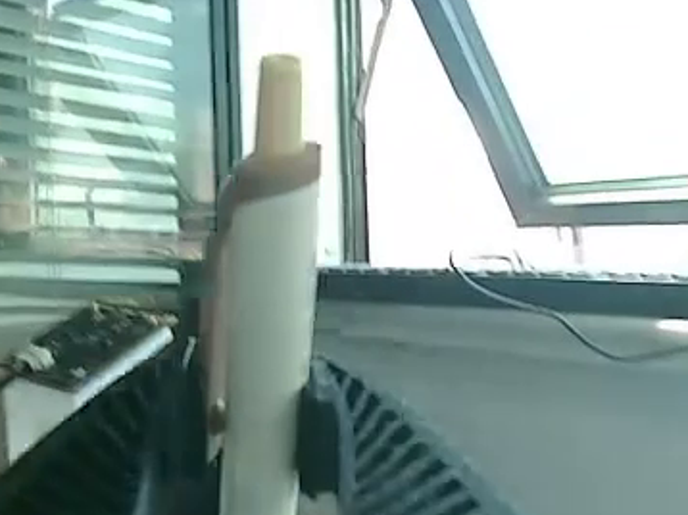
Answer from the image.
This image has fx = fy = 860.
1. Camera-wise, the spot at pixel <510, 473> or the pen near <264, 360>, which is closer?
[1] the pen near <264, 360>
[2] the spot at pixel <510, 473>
[1]
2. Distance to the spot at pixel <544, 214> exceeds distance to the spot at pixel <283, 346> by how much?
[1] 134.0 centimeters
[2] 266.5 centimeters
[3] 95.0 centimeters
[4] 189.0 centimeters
[3]
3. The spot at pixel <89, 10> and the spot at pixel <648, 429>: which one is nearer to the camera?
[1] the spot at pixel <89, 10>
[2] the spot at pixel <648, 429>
[2]
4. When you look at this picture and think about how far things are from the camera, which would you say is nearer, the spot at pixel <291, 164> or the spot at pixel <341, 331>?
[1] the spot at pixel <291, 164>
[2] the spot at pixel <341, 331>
[1]
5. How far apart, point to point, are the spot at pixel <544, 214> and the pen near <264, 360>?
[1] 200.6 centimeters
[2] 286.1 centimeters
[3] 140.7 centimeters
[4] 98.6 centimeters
[4]
